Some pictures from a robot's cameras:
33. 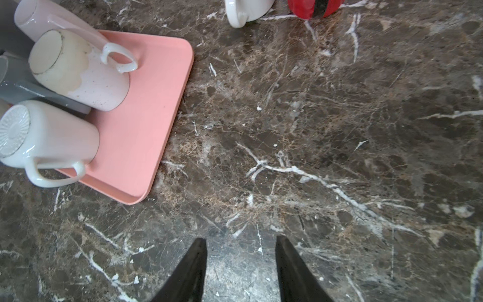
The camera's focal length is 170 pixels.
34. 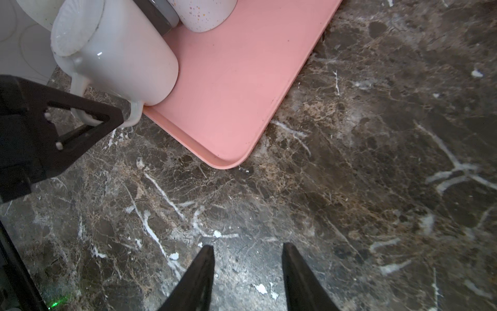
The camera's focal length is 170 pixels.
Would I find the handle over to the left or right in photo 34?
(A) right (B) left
B
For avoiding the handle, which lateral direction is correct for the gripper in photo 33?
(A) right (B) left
A
